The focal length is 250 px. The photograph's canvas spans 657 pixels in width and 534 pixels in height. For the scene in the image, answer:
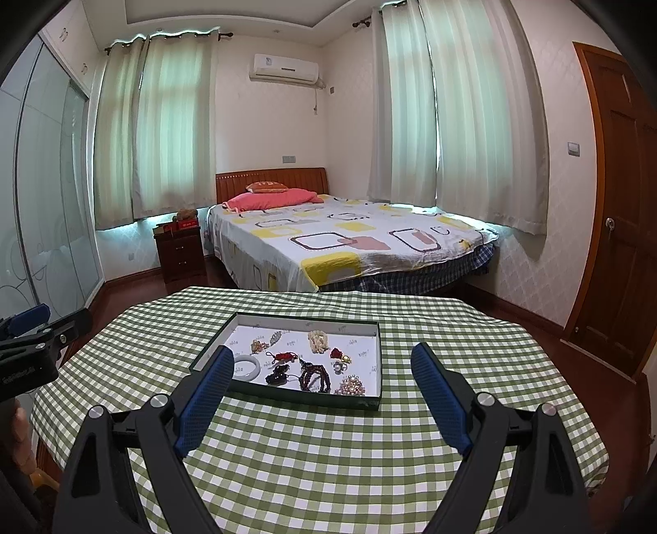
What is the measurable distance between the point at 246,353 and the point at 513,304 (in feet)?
5.83

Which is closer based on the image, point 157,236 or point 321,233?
point 321,233

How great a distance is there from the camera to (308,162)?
113.86 inches

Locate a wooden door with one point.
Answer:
(615, 231)

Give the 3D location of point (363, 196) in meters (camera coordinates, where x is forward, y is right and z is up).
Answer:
(2.572, 0.462, 0.915)

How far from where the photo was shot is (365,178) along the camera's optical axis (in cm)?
247.2

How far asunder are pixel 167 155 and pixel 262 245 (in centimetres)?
193.6

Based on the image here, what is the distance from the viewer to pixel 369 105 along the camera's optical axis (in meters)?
2.09

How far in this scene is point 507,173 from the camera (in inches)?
45.81

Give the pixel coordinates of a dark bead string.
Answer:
(313, 376)

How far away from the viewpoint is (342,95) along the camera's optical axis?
2.35 m

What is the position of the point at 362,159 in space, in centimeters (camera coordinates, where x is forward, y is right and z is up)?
(242.8, 44.9, 130.8)

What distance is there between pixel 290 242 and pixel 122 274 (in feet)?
7.55

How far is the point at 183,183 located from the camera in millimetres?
2138

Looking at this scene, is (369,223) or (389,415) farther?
(369,223)

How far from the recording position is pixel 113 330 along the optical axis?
529 millimetres

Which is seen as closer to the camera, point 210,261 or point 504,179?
point 504,179

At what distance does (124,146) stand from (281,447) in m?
2.71

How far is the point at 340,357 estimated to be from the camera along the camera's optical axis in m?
0.47
